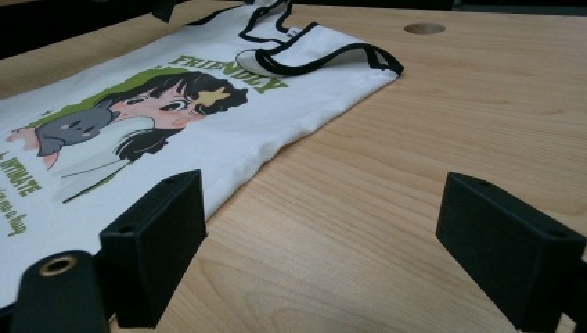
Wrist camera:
- Distance from camera to the spot at [78, 106]: does it exceed 70 centimeters? Answer yes or no.
- No
- distance camera the spot at [306, 63]
- 30.8 centimeters
- What's the depth of the spot at [184, 36] in this frame?
- 44.4 centimeters
- In this image, which is closer: the spot at [283, 143] or the spot at [396, 215]?
- The spot at [396, 215]
- From this vantage point, how far off is the spot at [176, 165]?
- 20.5 centimeters
- Measure the spot at [396, 215] to the spot at [176, 165], straight line.
- 14.4 centimeters
- distance from camera to the spot at [392, 139]?
- 20.9 centimeters
